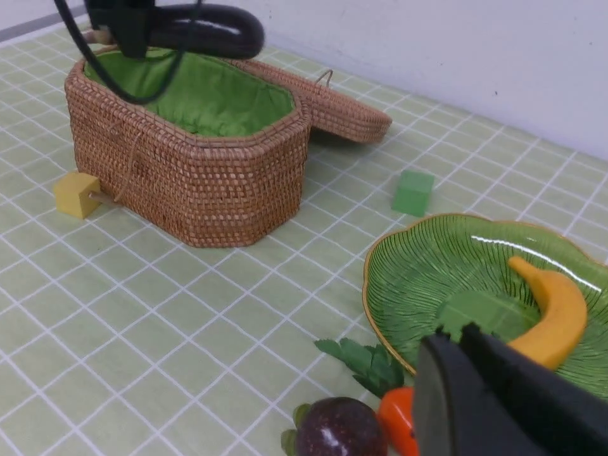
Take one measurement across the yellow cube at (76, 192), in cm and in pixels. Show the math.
Actual span ≈ 4.7 cm
Edge pixels: (76, 172), (76, 216)
Span in the image = 216 - 172 = 44 px
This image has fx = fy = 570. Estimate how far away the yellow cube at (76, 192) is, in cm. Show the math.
Depth = focal length · actual span / span in the image = 570 · 4.7 / 44 = 60.9 cm
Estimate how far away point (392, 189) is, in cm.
67.6
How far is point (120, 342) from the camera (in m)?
0.490
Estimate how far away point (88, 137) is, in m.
0.591
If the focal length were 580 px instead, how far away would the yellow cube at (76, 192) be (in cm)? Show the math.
Depth = focal length · actual span / span in the image = 580 · 4.7 / 44 = 62.0 cm
